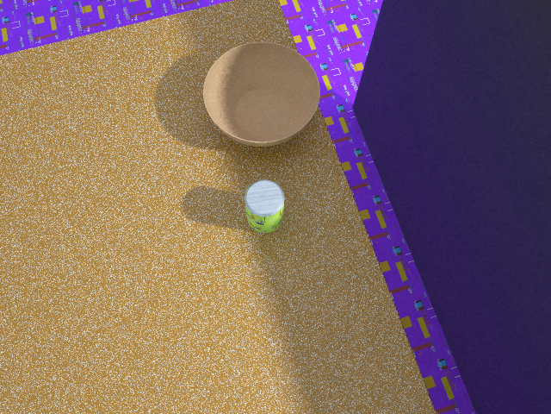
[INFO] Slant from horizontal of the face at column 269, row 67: 51 deg
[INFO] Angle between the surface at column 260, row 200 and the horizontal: 0 deg
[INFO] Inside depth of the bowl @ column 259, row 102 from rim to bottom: 8.8 centimeters
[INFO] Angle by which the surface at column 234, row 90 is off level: 42 deg
